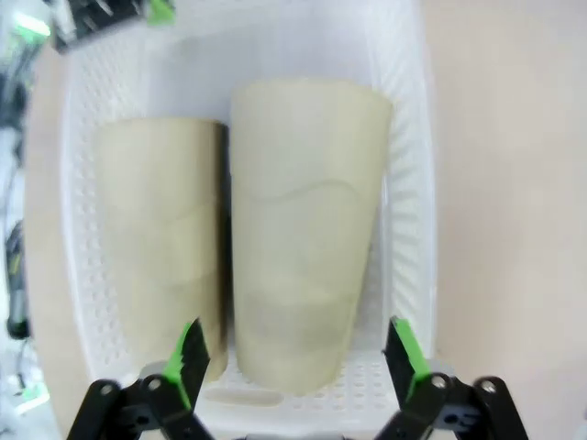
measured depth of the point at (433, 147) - 20 cm
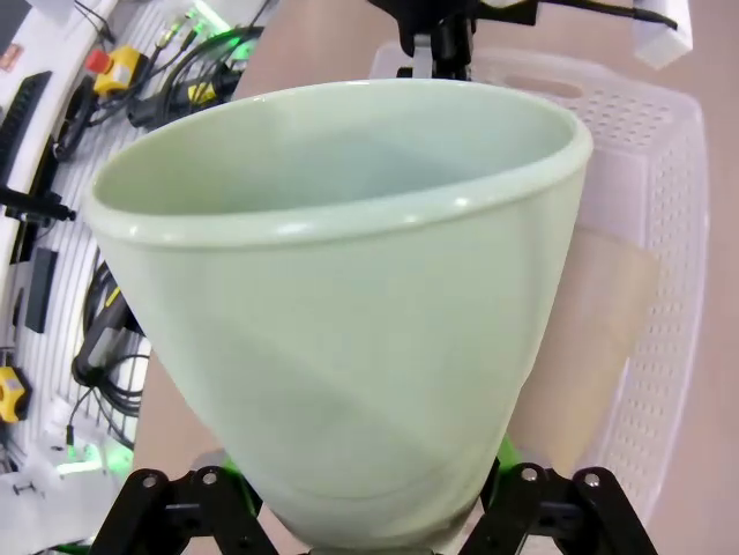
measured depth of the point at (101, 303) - 54 cm
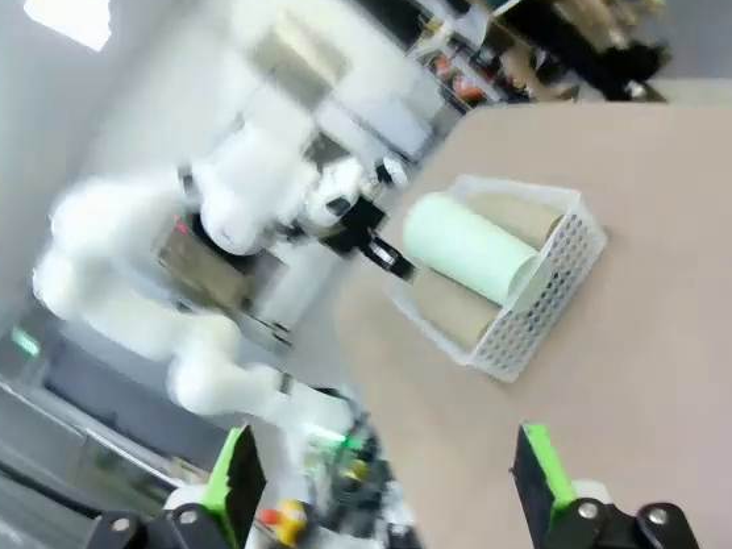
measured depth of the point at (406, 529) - 68 cm
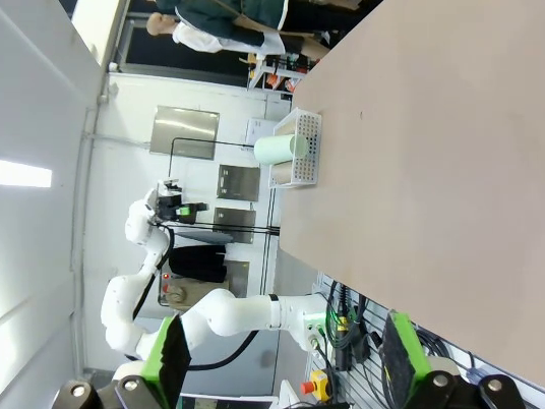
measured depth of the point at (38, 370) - 264 cm
